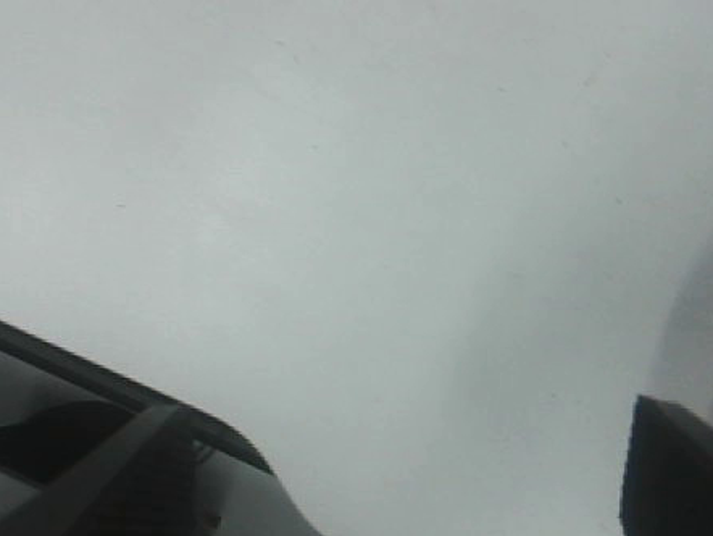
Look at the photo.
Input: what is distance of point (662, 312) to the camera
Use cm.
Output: The depth is 27.7 centimeters.
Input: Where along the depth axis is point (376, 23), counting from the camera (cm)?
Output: It's about 28.2 centimeters away.
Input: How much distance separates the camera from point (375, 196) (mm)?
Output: 285 millimeters.
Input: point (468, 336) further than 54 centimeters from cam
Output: no
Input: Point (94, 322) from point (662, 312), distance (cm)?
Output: About 20.2 centimeters.
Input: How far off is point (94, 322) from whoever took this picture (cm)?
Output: I'd estimate 29.8 centimeters.
